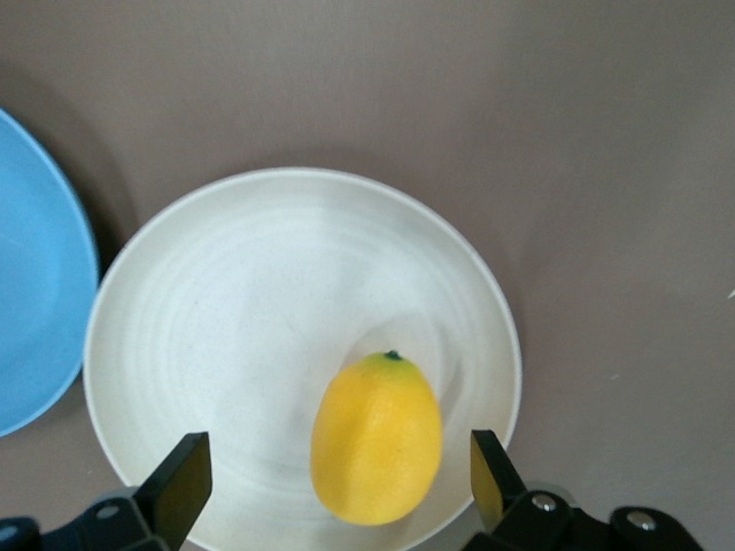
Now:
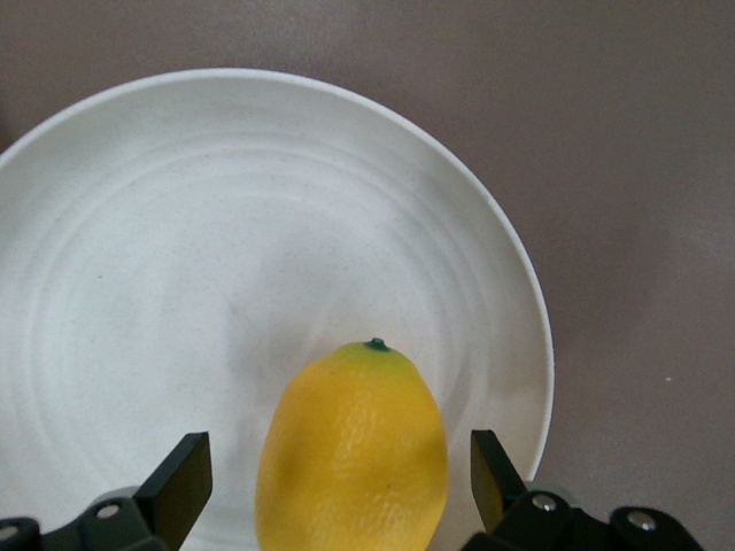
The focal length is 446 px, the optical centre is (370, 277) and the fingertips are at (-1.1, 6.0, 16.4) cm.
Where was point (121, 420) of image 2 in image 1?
[210, 402]
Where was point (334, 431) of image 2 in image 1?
[364, 415]
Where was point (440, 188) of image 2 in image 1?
[438, 242]
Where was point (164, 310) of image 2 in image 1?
[241, 326]
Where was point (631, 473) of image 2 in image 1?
[585, 446]
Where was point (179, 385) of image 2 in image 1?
[251, 378]
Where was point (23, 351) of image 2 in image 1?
[145, 354]
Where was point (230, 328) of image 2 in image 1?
[287, 339]
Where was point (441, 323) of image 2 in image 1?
[441, 335]
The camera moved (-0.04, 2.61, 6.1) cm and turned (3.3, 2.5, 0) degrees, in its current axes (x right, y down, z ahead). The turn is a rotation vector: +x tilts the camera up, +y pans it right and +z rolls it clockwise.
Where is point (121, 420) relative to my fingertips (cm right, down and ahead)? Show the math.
Same point in image 1: (210, 402)
Lens distortion: small
Corrected for the turn = (210, 402) rotated by (-3.3, -2.5, 0) degrees = (184, 433)
Disparity in x = 184 - 121 = 63 px
Pixels from centre = 184 - 370 = -186 px
Depth = (focal length * move right - pixels from centre * move ahead) / disparity = (446 * (-0.04) - (-186) * 6.1) / 63 = (-17.84 - (-1134.6)) / 63 = 1116.76 / 63 = 17.7 cm
Right of the camera ≈ -10.1 cm
Down from the camera ≈ 5.7 cm
Offset = (right, down, depth) - fingertips = (-10.1, 5.7, 17.7) - (-1.1, 6.0, 16.4) = (-9.0, -0.3, 1.3) cm
Would closing now pinch that exact spot? no
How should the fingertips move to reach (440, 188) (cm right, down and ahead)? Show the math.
Same point in image 1: (438, 242)
Lens distortion: small
Corrected for the turn = (438, 242) rotated by (-3.3, -2.5, 0) degrees = (418, 268)
Disparity in y = 268 - 188 = 80 px
Pixels from centre = 268 - 277 = -9 px
Depth = (focal length * move down - pixels from centre * move ahead) / disparity = (446 * 2.61 - (-9) * 6.1) / 80 = (1164.06 - (-54.9)) / 80 = 1218.96 / 80 = 15.2 cm
Right of the camera = (x - centre x) * depth / focal length = (440 - 370) * 15.2 / 446 = 2.4 cm
Down from the camera = (y - centre y) * depth / focal length = (188 - 277) * 15.2 / 446 = -3.0 cm
Offset = (right, down, depth) - fingertips = (2.4, -3.0, 15.2) - (-1.1, 6.0, 16.4) = (3.5, -9.0, -1.2) cm
Would closing now pinch that exact spot? no
